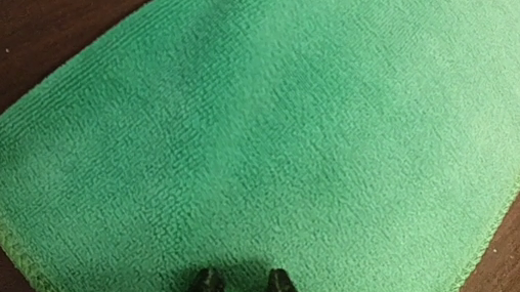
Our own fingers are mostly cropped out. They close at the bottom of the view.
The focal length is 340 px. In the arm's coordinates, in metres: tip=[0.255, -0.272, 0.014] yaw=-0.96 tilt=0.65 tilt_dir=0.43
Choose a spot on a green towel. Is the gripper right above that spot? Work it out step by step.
Green towel: pixel (326, 111)
Where the gripper would land: (240, 282)
Error right in the picture ≈ 0.026 m
Error up in the picture ≈ 0.053 m
Picture right, in the arm's axes = (cos(yaw), sin(yaw)) = (cos(-0.96), sin(-0.96)) = (0.574, -0.819)
Picture up, in the arm's axes = (-sin(yaw), cos(yaw)) = (0.819, 0.574)
Move = error right × picture right + error up × picture up = 0.026 × (0.574, -0.819) + 0.053 × (0.819, 0.574) = (0.058, 0.009) m
Goal = tip + move = (0.255, -0.272) + (0.058, 0.009) = (0.313, -0.263) m
Distance to move = √(0.058² + 0.009²) = 0.059 m
Lined up (within 0.02 m)? 0.059 ≥ 0.02, so no
